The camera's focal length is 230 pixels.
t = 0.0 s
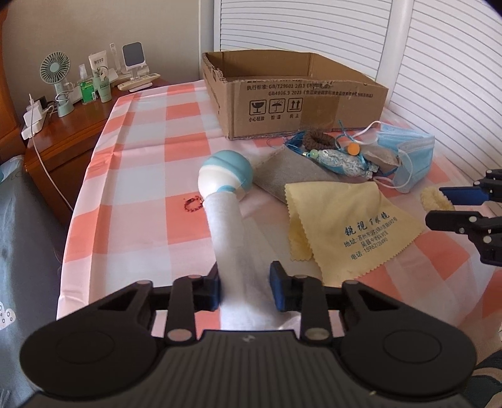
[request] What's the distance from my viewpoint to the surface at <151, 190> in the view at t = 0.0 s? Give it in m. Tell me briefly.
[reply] Roughly 0.222 meters.
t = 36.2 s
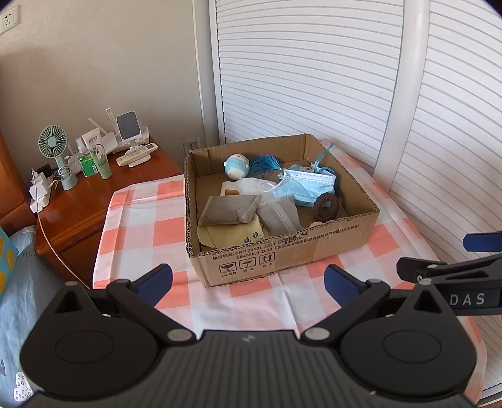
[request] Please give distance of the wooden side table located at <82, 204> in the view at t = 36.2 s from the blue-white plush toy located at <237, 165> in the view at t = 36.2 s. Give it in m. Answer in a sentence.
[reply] The distance is about 0.457 meters.
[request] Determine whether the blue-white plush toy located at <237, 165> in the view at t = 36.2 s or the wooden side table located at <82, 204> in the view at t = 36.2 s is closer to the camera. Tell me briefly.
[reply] Should be the blue-white plush toy.
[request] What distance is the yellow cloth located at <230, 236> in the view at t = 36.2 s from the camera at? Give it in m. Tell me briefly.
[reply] 0.331 meters from the camera.
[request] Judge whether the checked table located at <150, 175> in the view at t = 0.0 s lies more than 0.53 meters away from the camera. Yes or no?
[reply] no
